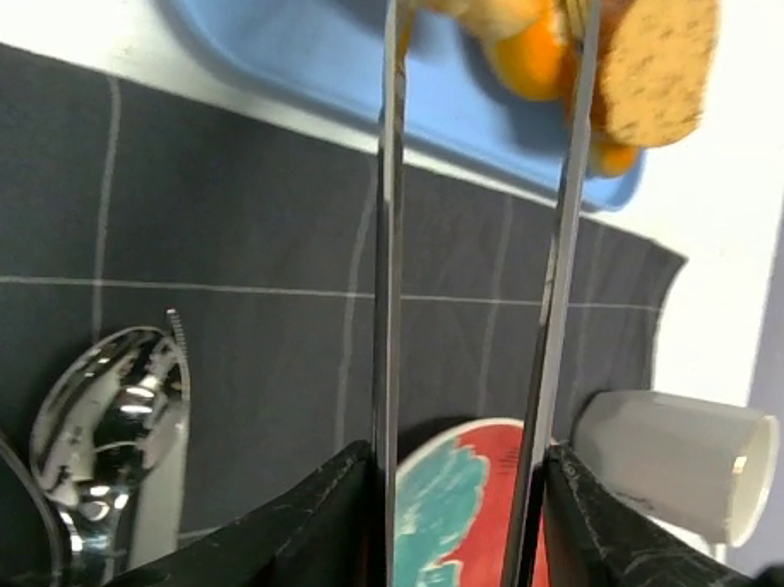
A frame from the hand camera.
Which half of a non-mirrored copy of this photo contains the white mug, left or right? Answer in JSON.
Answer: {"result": "right"}
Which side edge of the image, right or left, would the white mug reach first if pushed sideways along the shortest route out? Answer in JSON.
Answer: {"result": "right"}
